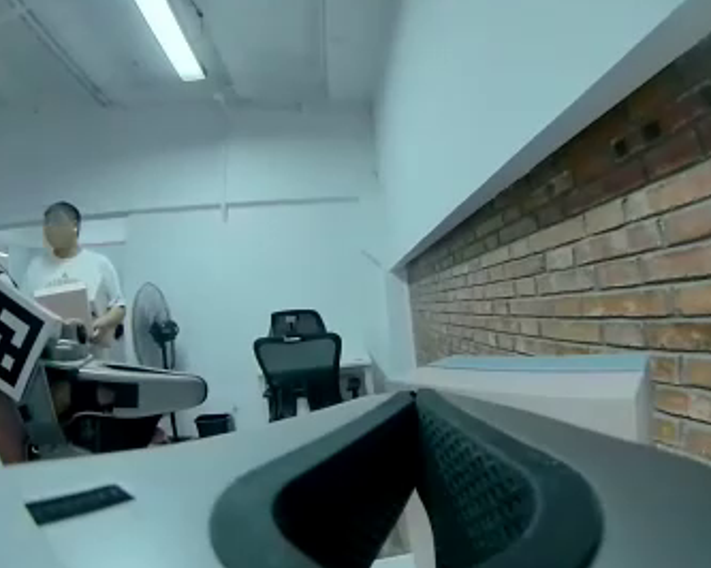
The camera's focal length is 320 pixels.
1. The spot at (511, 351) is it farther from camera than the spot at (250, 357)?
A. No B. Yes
A
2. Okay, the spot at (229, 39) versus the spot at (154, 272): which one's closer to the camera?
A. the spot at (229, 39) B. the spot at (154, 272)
A
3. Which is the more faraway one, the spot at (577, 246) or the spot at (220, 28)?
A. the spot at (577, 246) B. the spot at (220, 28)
B
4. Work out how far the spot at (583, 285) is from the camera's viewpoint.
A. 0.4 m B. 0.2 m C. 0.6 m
C
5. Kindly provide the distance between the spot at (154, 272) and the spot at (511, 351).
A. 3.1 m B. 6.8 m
A
